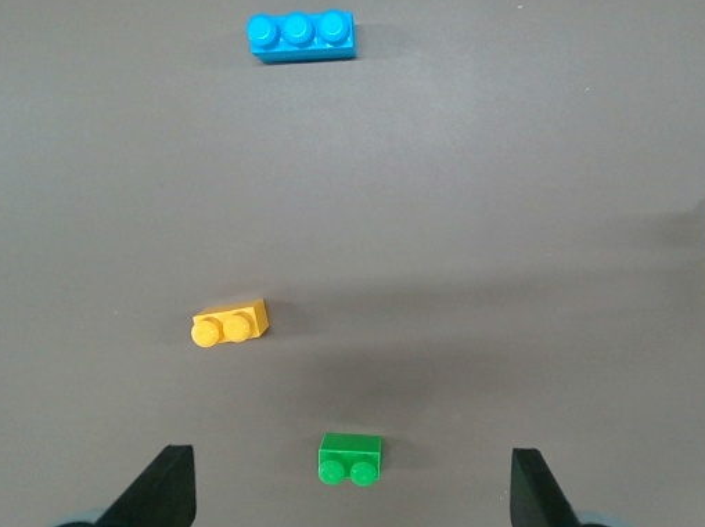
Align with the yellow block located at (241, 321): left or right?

I'd say left.

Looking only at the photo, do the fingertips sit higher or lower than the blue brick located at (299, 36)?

The fingertips are lower in the photo.

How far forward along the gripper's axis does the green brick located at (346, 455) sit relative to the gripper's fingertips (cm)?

The green brick located at (346, 455): 36.3 cm.

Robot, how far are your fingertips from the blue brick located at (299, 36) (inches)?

About 16.3 in.

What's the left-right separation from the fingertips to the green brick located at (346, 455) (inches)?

I'd say 1.3 in left.

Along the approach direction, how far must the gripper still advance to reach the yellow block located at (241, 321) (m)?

Approx. 0.350 m.

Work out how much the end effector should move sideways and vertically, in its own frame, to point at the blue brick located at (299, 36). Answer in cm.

It's 7.0 cm left and 23.1 cm up in the gripper's frame.

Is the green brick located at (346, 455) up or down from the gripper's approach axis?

The gripper should go down.

